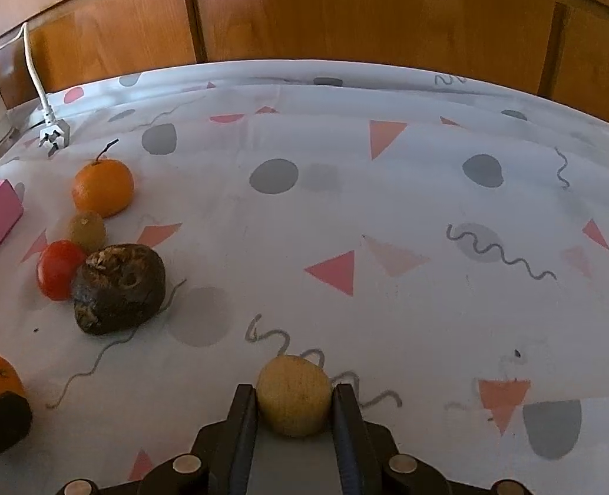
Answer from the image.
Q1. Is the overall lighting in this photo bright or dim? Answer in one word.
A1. Dim

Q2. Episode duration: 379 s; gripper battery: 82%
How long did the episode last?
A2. 379 s

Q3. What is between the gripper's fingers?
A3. A round tan object

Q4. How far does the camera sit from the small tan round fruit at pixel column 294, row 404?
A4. Approx. 0.100 meters

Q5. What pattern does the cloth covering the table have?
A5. It has scattered triangles, rounded spots and squiggly lines in reddish-pink and grey.

